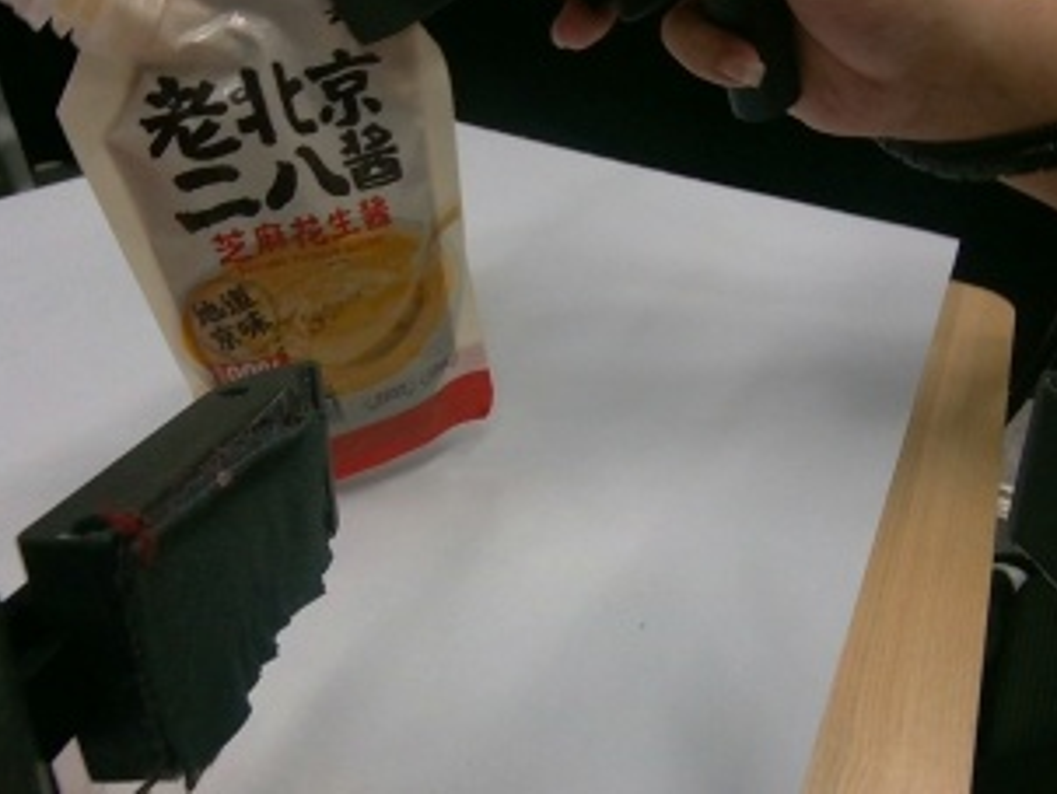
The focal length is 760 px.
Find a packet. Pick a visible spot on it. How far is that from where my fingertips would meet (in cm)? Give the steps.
Where the fingertips would meet: pixel (666, 426), depth ≈ 11.4 cm
Packet: pixel (264, 131), depth ≈ 18.8 cm
Ahead = object depth - fingertip depth = 18.8 - 11.4 = 7.4 cm
Right of the fingertips ≈ -9.4 cm
Down from the fingertips ≈ -6.8 cm
Straight-line distance = √(ahead² + right² + down²) = √(7.4² + (-9.4)² + (-6.8)²) = 13.8 cm
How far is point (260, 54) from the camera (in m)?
0.18
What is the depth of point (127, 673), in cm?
6.1
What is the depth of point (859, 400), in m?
0.34
